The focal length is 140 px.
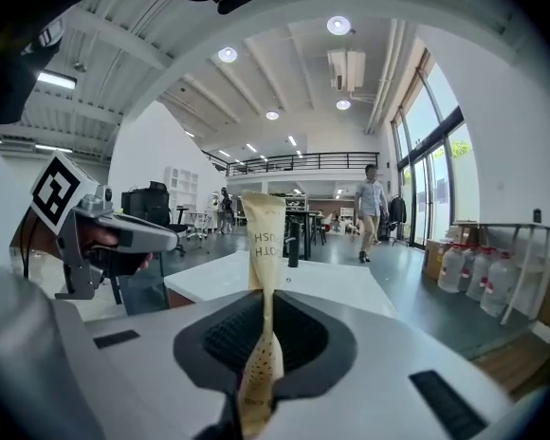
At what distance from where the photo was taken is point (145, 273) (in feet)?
3.032

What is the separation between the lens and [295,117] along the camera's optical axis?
20.119 feet

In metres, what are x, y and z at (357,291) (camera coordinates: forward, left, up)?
(0.343, -0.233, -0.199)

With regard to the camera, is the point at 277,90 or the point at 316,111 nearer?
the point at 277,90

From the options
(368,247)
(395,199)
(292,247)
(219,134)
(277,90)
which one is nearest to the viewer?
(292,247)

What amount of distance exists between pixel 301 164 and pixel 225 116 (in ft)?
15.572

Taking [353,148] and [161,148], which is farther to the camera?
[353,148]

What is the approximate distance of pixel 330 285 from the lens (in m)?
0.387

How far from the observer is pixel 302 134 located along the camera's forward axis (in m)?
6.208

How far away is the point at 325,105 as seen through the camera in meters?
5.126

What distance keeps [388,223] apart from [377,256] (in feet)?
7.222

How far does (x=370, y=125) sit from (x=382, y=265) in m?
5.606

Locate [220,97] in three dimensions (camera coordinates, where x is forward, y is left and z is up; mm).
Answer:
(5098, 2446, 5616)

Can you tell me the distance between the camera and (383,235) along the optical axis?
4.505m

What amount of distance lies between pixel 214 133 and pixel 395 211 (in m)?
9.569

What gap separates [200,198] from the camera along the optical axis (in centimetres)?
436.9

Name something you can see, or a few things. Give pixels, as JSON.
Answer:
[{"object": "tan paper toothbrush packet", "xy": [264, 238]}]

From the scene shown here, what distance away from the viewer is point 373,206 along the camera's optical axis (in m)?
2.072
